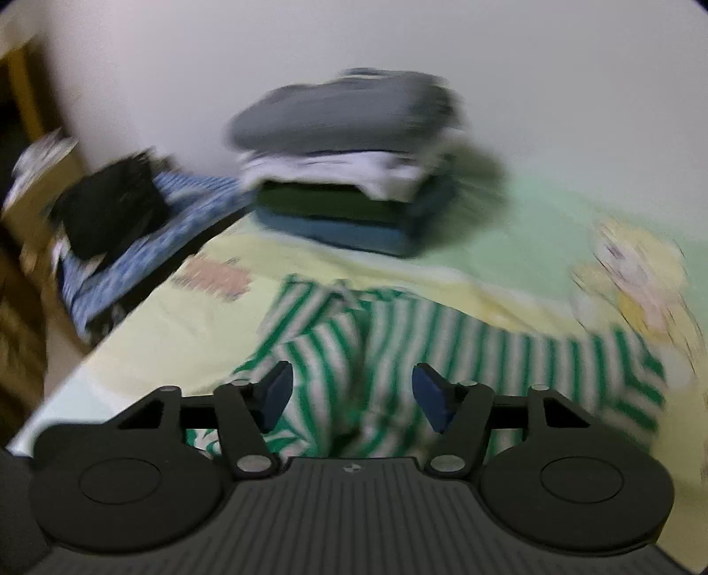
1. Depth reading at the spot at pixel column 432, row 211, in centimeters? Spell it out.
Thirty-six centimetres.
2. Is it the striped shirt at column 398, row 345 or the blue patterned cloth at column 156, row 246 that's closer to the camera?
The striped shirt.
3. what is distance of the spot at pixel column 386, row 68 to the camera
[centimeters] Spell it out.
Forty-one centimetres.
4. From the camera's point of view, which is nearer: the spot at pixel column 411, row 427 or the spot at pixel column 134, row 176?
The spot at pixel column 411, row 427.
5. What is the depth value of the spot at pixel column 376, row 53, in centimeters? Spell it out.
Forty centimetres.
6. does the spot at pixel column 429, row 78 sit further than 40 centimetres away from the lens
No.
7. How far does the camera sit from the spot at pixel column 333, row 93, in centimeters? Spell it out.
Thirty centimetres.
